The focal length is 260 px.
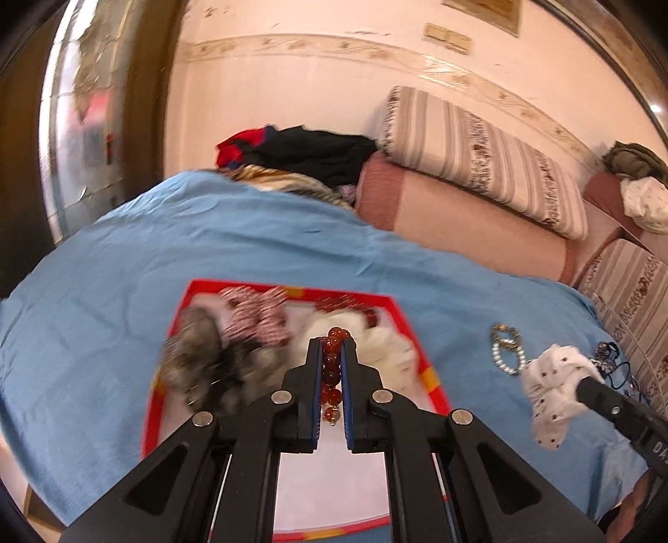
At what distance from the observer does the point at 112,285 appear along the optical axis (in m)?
0.262

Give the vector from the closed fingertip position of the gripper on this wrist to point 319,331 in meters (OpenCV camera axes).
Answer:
(-0.012, 0.013, 0.106)

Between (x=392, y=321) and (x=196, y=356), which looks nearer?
(x=196, y=356)

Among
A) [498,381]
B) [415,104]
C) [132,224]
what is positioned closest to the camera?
[498,381]

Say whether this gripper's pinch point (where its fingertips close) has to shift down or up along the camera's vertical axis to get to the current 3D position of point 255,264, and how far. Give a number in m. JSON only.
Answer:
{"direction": "up", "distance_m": 0.059}

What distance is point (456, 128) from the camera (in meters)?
0.552

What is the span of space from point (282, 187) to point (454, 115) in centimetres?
53.7

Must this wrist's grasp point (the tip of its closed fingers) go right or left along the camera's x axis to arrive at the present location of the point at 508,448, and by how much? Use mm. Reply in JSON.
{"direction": "right", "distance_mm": 50}

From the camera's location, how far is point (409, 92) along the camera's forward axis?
1.860 feet

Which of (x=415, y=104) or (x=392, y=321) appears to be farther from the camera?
(x=415, y=104)

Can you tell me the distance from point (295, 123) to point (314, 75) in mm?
203

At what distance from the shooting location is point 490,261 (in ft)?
2.112

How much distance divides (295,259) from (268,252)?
49mm

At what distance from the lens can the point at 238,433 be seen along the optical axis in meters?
0.065

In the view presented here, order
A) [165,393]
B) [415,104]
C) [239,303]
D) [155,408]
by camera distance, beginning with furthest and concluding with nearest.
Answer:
[415,104]
[239,303]
[165,393]
[155,408]

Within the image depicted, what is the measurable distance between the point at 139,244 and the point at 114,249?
1.98 inches

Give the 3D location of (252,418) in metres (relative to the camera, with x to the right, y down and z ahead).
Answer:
(-0.024, 0.043, 0.068)

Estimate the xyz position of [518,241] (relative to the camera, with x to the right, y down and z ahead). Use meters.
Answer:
(0.551, -0.113, 0.610)

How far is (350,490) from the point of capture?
154 millimetres

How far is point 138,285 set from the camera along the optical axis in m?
0.282

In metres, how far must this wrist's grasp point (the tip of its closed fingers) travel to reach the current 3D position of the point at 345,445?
0.122

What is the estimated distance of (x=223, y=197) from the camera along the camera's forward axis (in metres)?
0.536

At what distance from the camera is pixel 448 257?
1.906 ft

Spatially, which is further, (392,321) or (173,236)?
(173,236)

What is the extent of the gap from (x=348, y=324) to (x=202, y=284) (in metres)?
0.181

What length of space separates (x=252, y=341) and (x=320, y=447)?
0.113m

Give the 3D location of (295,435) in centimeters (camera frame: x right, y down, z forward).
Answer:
(-1.1, 4.7, 6.7)
